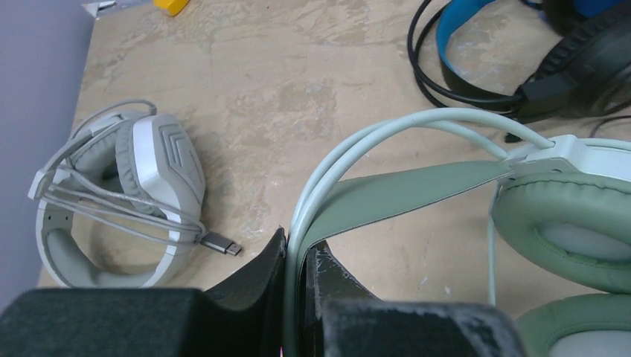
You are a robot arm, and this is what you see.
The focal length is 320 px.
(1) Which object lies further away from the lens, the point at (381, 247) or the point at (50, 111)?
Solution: The point at (50, 111).
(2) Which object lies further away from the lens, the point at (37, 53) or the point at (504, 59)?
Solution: The point at (37, 53).
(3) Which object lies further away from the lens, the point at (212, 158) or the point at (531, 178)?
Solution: The point at (212, 158).
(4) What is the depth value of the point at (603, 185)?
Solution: Roughly 146 mm.
